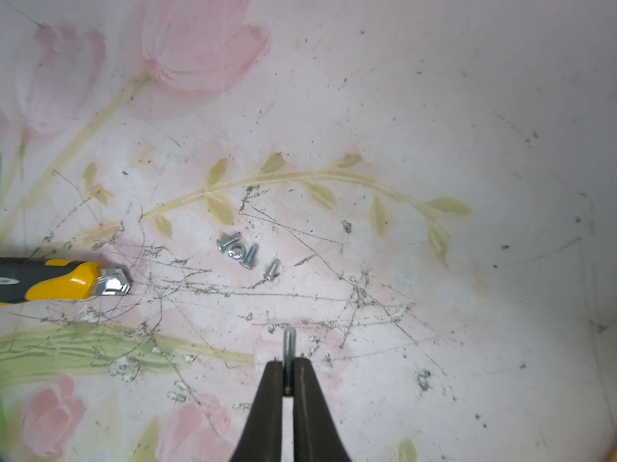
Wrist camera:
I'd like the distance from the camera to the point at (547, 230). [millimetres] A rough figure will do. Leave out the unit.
188
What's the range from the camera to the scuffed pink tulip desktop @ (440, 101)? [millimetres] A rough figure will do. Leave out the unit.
193
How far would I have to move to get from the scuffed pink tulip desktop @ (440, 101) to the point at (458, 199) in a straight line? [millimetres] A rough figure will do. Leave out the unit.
67
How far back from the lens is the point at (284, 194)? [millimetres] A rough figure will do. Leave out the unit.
197
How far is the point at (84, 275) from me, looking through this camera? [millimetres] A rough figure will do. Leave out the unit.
187
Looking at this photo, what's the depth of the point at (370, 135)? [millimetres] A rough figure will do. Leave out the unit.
195
